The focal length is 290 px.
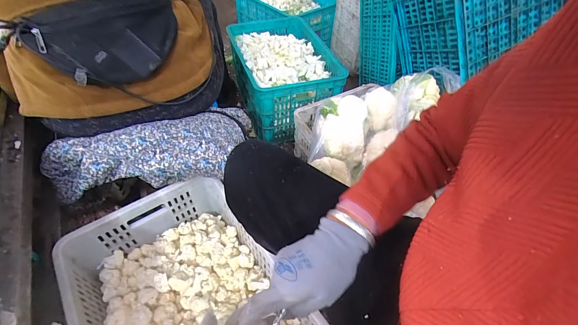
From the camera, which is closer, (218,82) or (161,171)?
(161,171)

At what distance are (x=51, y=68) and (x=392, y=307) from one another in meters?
0.700

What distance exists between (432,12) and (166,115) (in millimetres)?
759

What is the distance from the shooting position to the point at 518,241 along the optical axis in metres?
0.177

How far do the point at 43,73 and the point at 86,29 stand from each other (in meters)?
0.140

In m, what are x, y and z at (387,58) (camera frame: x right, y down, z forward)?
(0.378, -0.401, 1.100)

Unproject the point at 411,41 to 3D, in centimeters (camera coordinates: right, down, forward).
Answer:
(40.0, -39.5, 93.4)

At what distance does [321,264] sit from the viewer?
0.305 m

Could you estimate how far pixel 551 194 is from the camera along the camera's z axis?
167 millimetres

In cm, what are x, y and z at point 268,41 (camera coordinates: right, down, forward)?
(-8.6, -51.2, 121.6)

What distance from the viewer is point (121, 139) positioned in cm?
61.2

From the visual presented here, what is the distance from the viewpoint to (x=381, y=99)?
2.551ft

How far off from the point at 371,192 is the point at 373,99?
501mm

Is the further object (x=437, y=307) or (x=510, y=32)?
(x=510, y=32)

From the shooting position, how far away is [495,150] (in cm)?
19.0

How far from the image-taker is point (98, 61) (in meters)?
0.538

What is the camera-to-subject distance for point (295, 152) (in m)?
1.024

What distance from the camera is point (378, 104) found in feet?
2.521

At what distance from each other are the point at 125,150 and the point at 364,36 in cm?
104.8

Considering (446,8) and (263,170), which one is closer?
(263,170)

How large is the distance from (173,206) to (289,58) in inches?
26.87

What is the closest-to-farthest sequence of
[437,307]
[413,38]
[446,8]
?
1. [437,307]
2. [446,8]
3. [413,38]

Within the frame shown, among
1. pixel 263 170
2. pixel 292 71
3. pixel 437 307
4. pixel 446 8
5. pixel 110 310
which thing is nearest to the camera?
pixel 437 307
